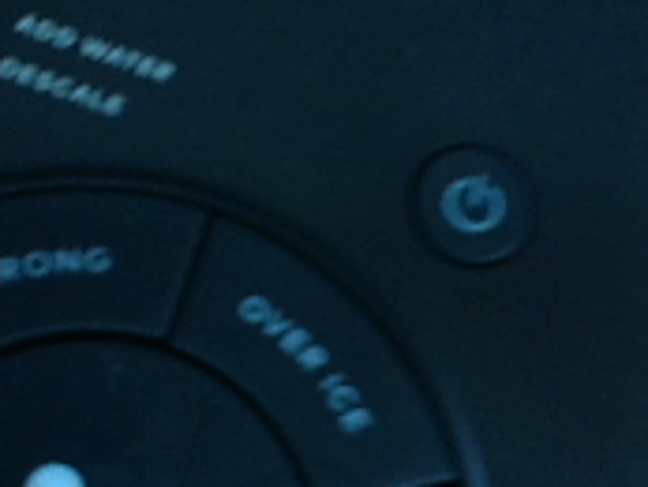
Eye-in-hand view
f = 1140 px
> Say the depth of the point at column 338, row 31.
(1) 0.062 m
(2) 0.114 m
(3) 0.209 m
(2)
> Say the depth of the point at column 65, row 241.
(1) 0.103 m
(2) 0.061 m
(1)
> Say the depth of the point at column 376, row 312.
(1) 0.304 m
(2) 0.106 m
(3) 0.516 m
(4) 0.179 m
(2)
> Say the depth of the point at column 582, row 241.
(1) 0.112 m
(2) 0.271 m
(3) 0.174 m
(1)
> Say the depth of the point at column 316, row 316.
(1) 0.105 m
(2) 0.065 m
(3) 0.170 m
(1)
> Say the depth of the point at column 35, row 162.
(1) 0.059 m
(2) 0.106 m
(2)
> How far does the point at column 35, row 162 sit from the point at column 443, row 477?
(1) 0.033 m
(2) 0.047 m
(2)
